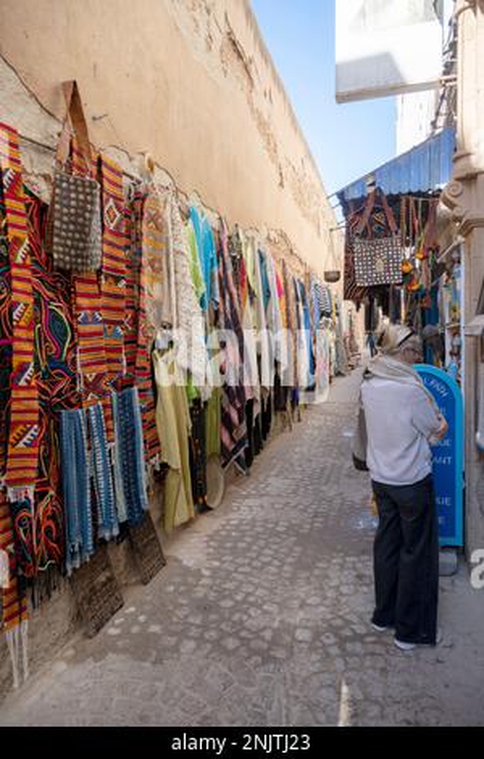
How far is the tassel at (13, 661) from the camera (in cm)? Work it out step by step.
Edges: (11, 628), (14, 689)
Actual span: about 26.0 cm
Span in pixels = sqrt((14 - 11)^2 + (689 - 628)^2) = 61 px
Focal length: about 480 px
Depth = focal length * actual span / span in pixels = 480 * 26.0 / 61 = 204.6 cm
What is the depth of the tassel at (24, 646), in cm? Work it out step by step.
Edges: (23, 620), (25, 681)
Actual span: about 26.7 cm
Span in pixels = sqrt((25 - 23)^2 + (681 - 620)^2) = 61 px
Depth = focal length * actual span / span in pixels = 480 * 26.7 / 61 = 210.1 cm
